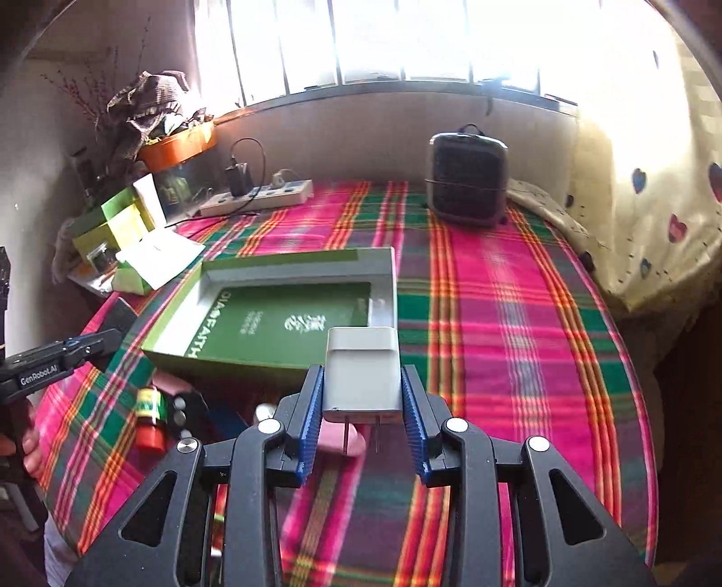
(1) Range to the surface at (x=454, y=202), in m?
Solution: 0.362 m
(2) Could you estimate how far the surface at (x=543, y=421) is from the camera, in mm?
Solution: 163 mm
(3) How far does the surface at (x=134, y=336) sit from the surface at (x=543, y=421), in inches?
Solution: 18.0 in
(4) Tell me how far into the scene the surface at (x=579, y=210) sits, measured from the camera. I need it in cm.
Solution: 41.5 cm
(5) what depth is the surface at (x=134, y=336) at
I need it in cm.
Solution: 27.8 cm
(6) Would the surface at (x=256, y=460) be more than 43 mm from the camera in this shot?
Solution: Yes
